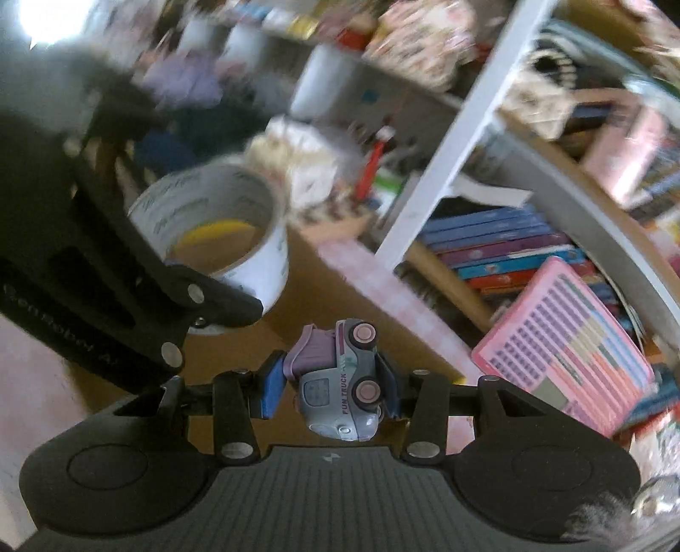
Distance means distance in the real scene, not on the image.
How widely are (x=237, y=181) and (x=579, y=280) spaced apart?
494mm

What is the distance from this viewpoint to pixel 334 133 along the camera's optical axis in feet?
1.91

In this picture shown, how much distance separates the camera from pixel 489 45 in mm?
375

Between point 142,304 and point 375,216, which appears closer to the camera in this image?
point 142,304

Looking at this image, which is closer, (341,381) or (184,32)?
(341,381)

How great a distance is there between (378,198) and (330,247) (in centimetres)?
16.0

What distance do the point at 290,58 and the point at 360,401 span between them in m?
1.14

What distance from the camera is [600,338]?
35.9cm

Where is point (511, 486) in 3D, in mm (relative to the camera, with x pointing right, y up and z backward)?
(33, -37, -41)

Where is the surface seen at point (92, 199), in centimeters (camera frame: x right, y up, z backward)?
(-6.7, 2.4, -6.9)

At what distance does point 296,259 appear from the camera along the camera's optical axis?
297mm

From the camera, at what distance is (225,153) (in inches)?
18.62

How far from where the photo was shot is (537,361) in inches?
15.86

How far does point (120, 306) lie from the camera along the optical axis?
6.5cm

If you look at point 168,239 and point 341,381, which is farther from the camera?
point 168,239

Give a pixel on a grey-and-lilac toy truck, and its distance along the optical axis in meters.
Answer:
[338, 380], 0.125 meters

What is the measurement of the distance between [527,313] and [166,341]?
484 mm

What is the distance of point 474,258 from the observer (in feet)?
1.71
